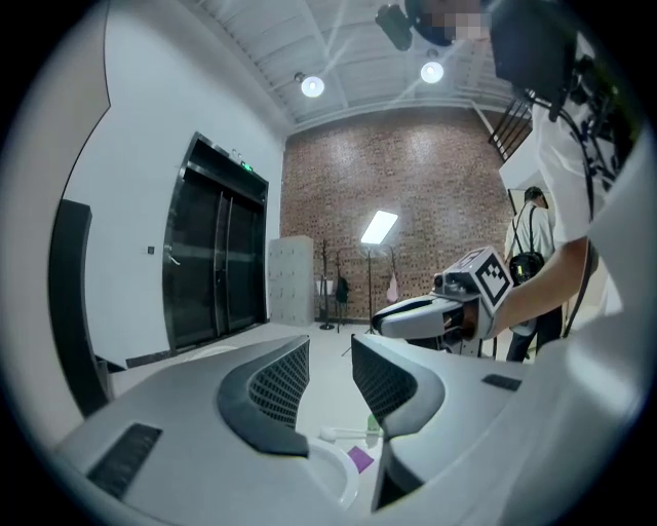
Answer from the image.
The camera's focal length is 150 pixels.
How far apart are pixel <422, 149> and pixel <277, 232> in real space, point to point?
Straight line: 3940 mm.
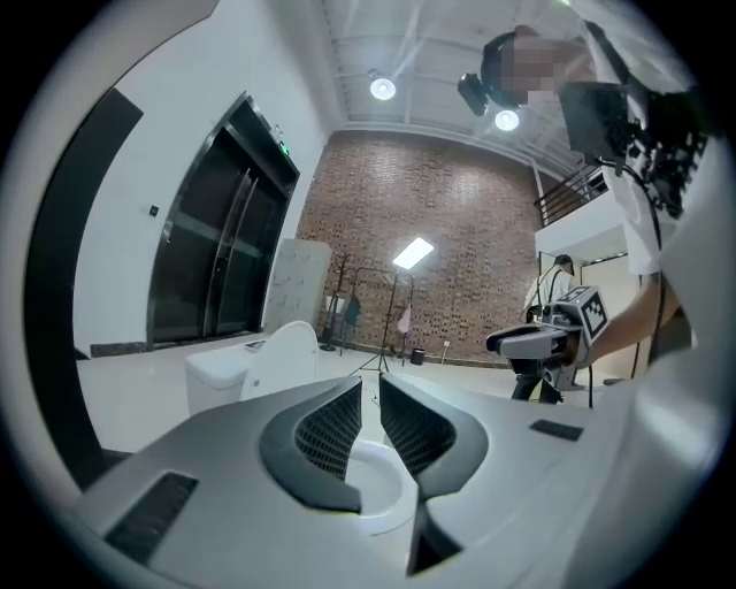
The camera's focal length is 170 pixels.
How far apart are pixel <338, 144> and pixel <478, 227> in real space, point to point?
Straight line: 3982 mm.
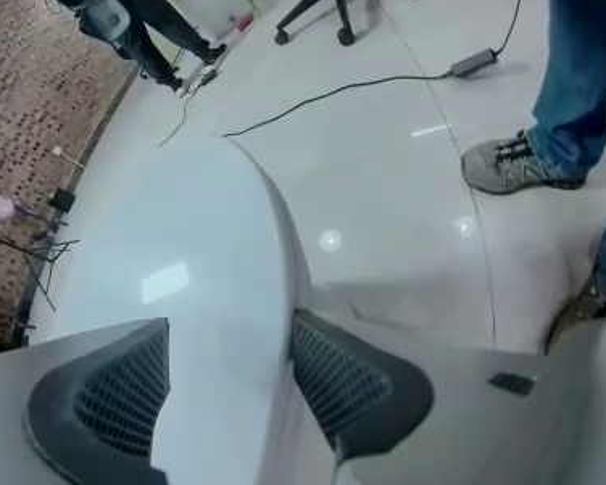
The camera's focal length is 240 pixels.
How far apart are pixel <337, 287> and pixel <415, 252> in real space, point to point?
Straight line: 175 mm.
